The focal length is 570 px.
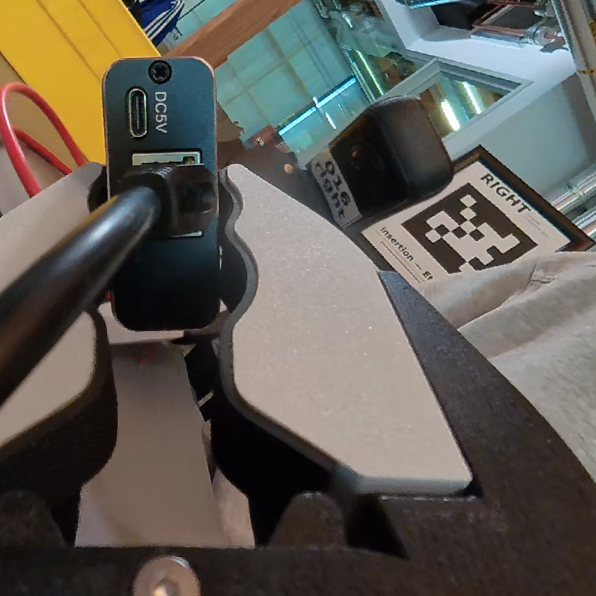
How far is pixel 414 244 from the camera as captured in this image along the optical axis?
1.026 m

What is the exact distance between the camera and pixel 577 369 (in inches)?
15.13

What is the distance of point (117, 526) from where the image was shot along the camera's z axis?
20.1cm

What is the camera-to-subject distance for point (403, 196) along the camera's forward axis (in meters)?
0.239

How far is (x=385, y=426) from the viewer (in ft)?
0.248

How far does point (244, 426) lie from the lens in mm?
74

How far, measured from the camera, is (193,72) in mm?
100

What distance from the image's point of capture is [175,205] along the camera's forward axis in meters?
0.098
